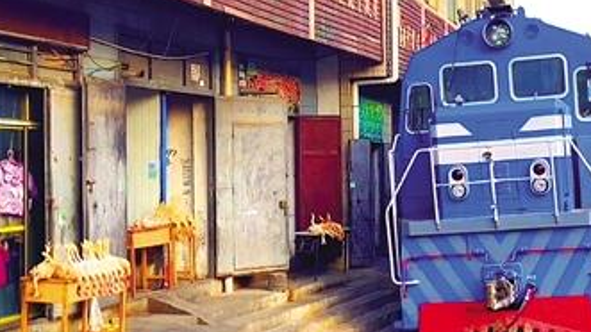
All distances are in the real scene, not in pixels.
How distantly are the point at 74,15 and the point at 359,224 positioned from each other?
26.0ft

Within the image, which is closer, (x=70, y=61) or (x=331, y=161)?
(x=70, y=61)

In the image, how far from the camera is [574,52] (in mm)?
13381

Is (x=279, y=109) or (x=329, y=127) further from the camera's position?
(x=329, y=127)

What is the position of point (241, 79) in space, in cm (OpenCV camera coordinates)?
(-72, -118, 1556)

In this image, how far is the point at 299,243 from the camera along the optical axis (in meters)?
16.6

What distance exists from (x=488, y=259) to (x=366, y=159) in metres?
6.38

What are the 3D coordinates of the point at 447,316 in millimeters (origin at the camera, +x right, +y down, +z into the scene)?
(1732, 1723, 12821)

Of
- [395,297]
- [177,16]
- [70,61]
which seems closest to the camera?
[70,61]

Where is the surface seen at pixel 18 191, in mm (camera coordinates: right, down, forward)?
(-2556, 238, 10825)

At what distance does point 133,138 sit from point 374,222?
638 centimetres

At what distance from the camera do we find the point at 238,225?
560 inches

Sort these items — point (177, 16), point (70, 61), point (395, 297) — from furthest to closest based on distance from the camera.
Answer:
point (395, 297), point (177, 16), point (70, 61)

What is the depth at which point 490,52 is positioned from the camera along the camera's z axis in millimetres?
13721

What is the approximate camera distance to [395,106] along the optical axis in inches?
931

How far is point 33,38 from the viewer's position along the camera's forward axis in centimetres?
1075

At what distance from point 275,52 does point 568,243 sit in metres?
6.04

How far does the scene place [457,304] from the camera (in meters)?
12.8

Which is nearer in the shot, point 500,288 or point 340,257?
point 500,288

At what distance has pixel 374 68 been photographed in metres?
18.7

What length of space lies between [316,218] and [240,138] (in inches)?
130

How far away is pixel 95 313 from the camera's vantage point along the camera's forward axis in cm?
1053

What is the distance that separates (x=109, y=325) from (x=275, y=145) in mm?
4818
